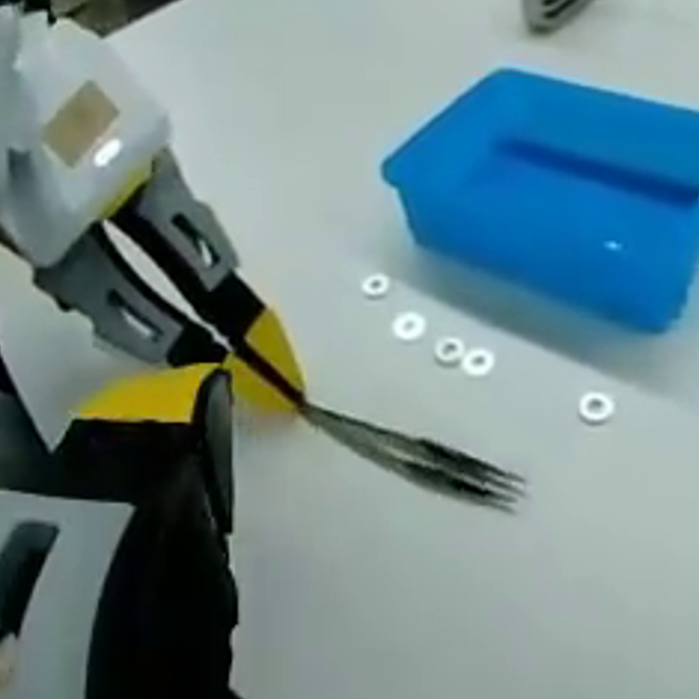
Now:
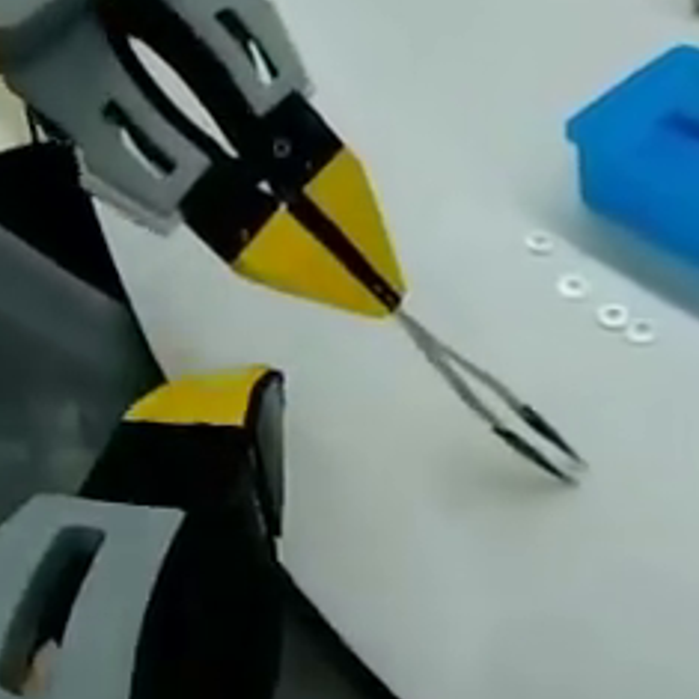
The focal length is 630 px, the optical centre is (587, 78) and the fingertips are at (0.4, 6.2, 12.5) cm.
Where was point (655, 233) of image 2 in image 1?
[486, 263]
